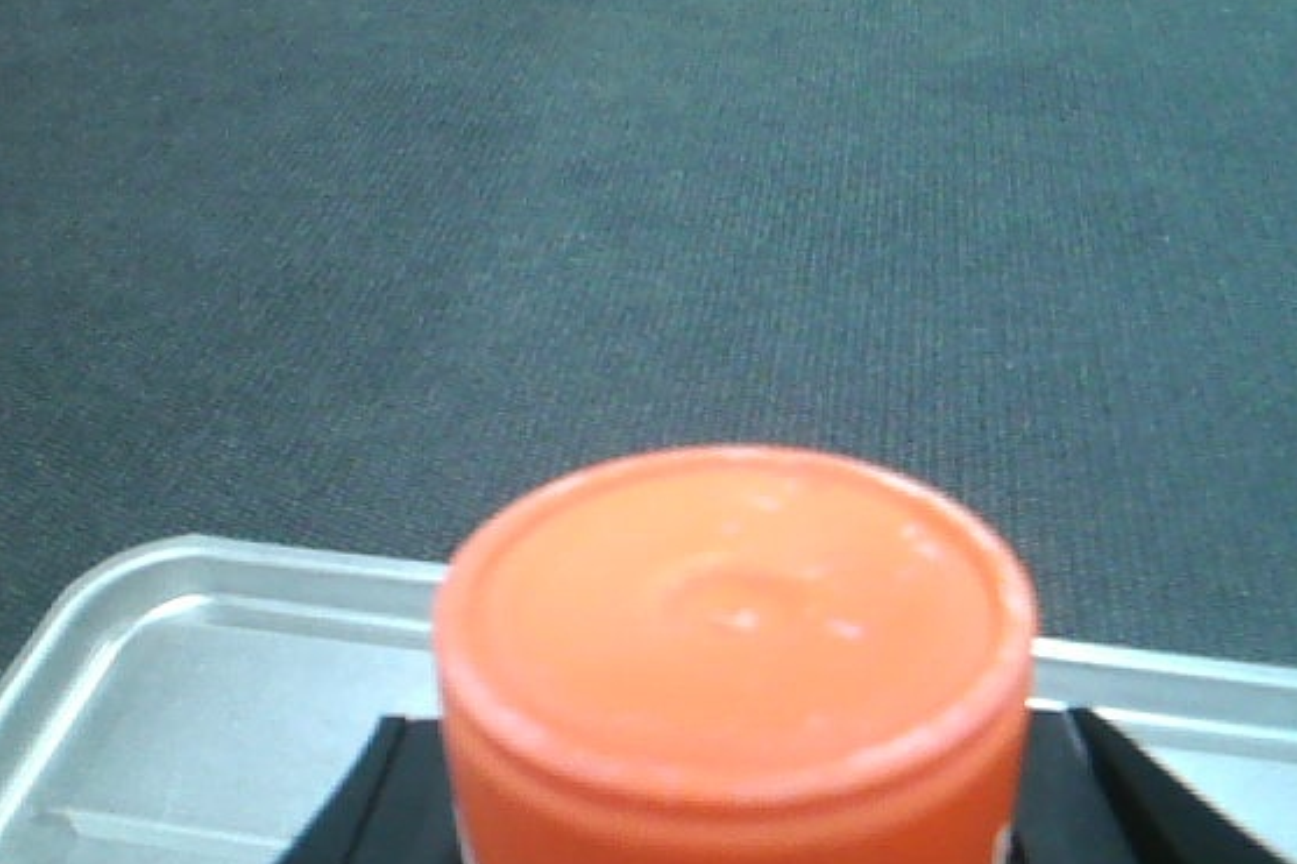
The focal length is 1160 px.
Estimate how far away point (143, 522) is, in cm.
20.2
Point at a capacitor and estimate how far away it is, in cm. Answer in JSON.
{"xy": [734, 657], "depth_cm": 7.8}
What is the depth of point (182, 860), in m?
0.155
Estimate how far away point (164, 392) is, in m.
0.227
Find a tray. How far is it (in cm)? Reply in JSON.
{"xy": [189, 702], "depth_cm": 17.2}
